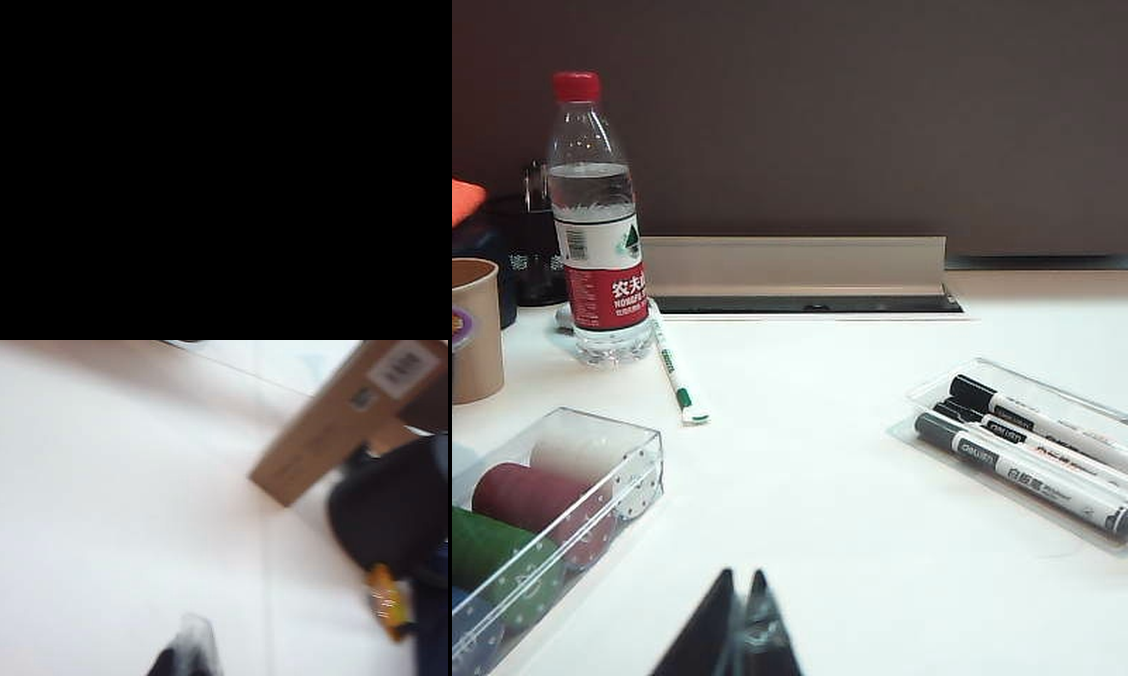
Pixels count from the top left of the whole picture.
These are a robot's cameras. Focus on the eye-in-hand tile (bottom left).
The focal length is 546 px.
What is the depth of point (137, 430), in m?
0.653
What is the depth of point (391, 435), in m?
0.854
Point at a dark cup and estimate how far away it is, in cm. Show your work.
Position in the image: (400, 502)
Edges: (371, 458), (443, 542)
Size in the image = √((443 − 371)² + (542 − 458)²) = 111 px
Physical size ≈ 12.6 cm
Depth = focal length × physical size / size in the image = 546 × 12.6 / 111 = 62.0 cm
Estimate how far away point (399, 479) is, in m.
0.630
